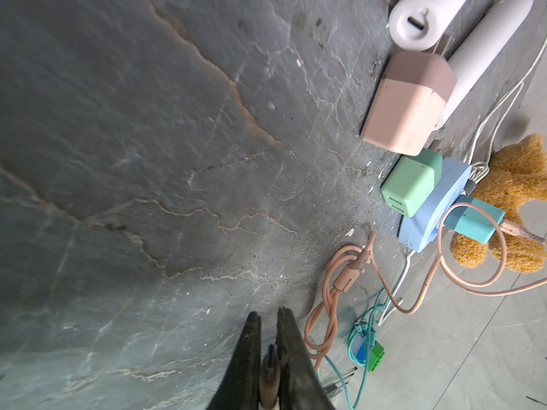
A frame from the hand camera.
Prompt: What's farther from the viewpoint: the surface at (x=11, y=160) or the surface at (x=107, y=363)?
Response: My answer is the surface at (x=107, y=363).

Prompt: How far is the surface at (x=55, y=316) from where the picture was taken?
Response: The camera is 73 mm from the surface at (x=55, y=316).

Prompt: How far does the camera sit from the surface at (x=133, y=359)?
Response: Somewhere near 103 mm.

Prompt: From where the camera is, is the surface at (x=312, y=385) the more distant one compared to the surface at (x=254, y=236)?
Response: no

Prompt: How far away does the surface at (x=94, y=160) sit from the point where this was shot?
Response: Close to 61 mm.

Prompt: How far is the surface at (x=11, y=160) located from the surface at (x=107, y=363)?
Response: I get 83 mm.

